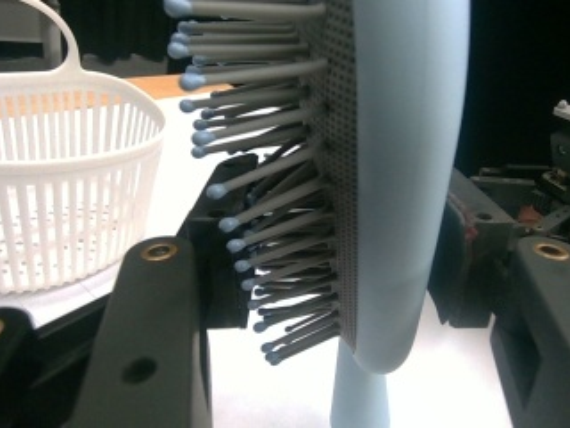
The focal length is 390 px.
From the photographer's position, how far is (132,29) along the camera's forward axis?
1705 millimetres

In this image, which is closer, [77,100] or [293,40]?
[293,40]

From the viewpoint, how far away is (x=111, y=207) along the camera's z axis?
0.231 meters

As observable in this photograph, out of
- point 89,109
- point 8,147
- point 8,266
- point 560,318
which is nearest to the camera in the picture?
point 560,318

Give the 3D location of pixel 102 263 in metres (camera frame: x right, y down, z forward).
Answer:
(-0.117, 0.032, 0.257)

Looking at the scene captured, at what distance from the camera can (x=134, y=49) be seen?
1776mm

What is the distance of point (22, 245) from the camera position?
8.26 inches

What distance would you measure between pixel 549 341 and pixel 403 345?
3.5 cm

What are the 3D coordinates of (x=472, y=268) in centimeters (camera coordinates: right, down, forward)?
(4.1, 1.2, 8.2)

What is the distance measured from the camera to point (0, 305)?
225mm

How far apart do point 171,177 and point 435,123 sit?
1.099 feet

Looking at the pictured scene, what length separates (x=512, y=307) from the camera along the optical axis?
76mm

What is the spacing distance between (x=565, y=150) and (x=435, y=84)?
0.267 m

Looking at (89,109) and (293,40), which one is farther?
(89,109)

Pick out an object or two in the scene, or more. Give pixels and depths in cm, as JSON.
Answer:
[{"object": "hairbrush", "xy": [399, 179], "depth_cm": 6.7}]

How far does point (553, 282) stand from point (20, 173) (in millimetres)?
204

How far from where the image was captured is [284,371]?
24.3 centimetres

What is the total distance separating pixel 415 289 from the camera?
0.267 ft
